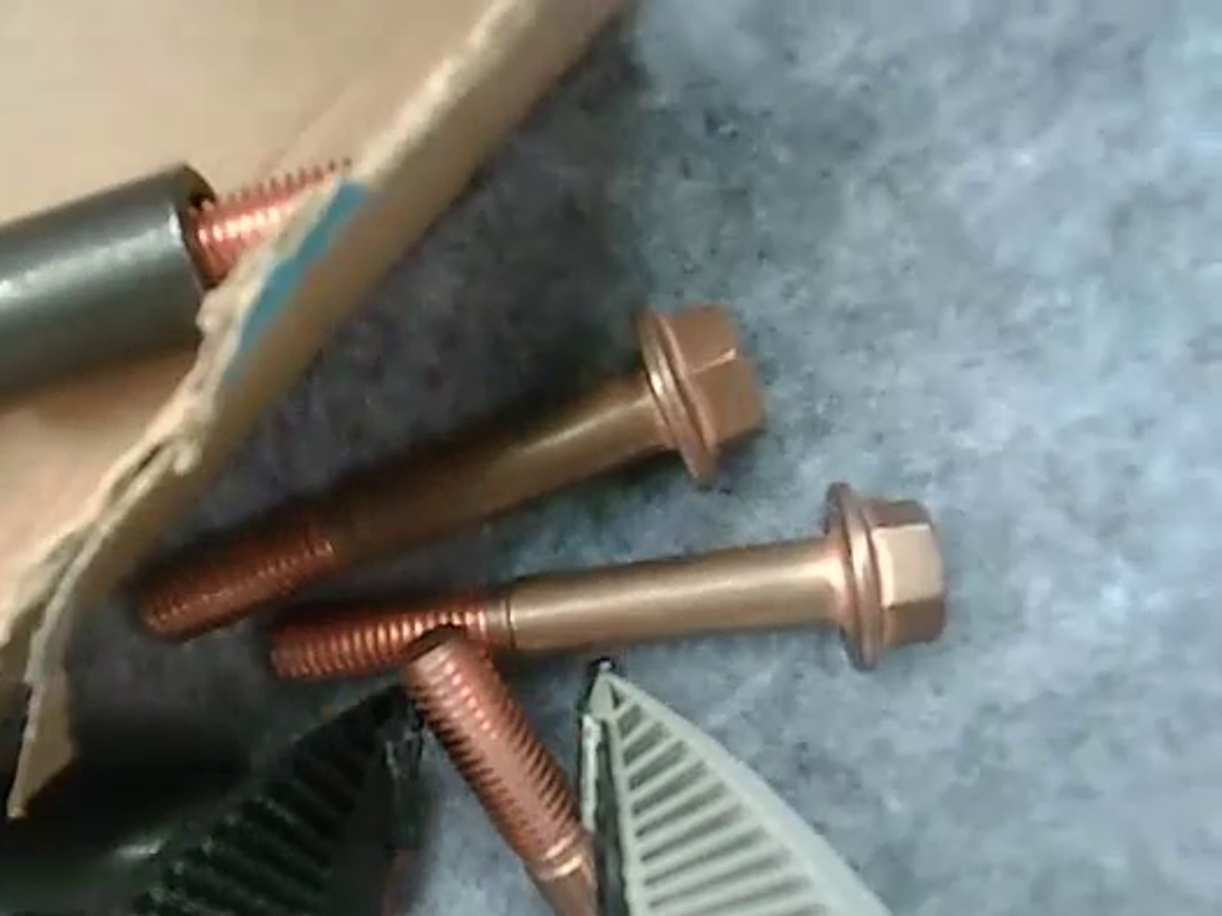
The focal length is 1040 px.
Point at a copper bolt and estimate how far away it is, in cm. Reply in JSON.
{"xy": [513, 787], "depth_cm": 12.2}
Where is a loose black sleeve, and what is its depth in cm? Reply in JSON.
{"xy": [28, 847], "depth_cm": 12.7}
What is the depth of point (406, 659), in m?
0.123
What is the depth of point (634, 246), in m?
0.116
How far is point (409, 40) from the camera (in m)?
0.113
